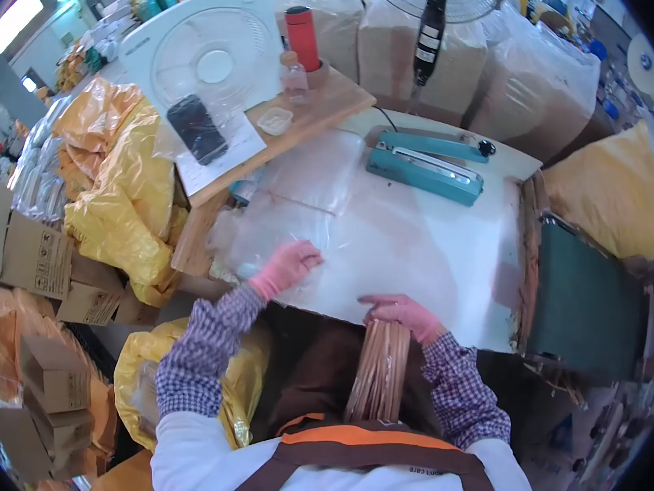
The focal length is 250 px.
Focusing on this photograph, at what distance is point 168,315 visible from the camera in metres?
1.011

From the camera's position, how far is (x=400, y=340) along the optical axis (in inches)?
15.84

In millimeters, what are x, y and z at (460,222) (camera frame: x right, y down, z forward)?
(356, -59, 603)

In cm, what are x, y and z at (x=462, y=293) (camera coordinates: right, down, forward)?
(33.6, 12.0, 55.4)

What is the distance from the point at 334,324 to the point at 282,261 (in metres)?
0.258

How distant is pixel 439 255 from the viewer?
560 mm

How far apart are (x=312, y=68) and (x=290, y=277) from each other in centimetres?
49.3

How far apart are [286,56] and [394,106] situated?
2.125ft

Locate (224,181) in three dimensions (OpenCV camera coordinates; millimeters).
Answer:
(-223, -138, 506)

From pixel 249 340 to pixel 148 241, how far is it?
2.298 ft

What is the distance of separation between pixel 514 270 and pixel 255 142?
2.420 ft

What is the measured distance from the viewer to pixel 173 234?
66.0 centimetres

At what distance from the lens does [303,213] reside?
0.571 m

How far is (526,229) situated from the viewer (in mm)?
567

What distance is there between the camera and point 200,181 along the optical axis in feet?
1.649

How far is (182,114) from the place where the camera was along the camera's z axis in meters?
0.401

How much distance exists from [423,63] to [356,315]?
68.4 centimetres

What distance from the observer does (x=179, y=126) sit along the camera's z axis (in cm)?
42.0
